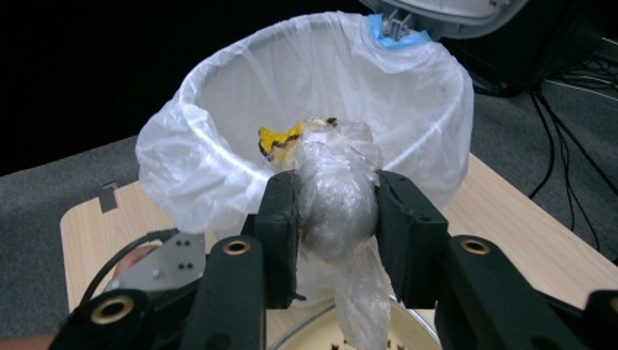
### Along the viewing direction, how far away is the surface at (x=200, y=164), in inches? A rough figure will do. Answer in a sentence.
Measured from the camera, the surface at (x=200, y=164) is 8 in away.

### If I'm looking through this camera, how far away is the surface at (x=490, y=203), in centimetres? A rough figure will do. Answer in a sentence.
From the viewpoint of this photo, the surface at (x=490, y=203) is 46 cm away.

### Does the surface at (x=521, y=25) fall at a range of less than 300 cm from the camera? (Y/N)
Y

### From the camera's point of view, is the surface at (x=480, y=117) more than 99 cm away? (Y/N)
Y

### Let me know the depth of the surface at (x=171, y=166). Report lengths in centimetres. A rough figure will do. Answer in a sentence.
The surface at (x=171, y=166) is at a depth of 23 cm.

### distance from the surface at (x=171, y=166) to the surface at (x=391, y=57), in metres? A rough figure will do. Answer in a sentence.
The surface at (x=391, y=57) lies at a distance from the surface at (x=171, y=166) of about 0.20 m.

